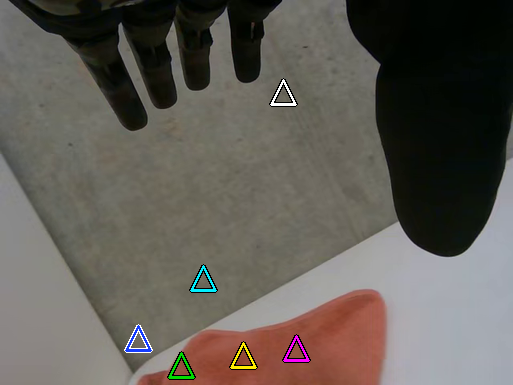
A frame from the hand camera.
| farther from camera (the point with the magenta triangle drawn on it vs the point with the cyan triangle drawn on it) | The point with the cyan triangle drawn on it. |
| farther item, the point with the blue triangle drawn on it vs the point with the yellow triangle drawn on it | The point with the blue triangle drawn on it. |
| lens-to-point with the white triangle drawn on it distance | 659mm. |
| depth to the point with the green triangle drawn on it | 428mm. |
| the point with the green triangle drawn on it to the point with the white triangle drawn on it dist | 530mm. |
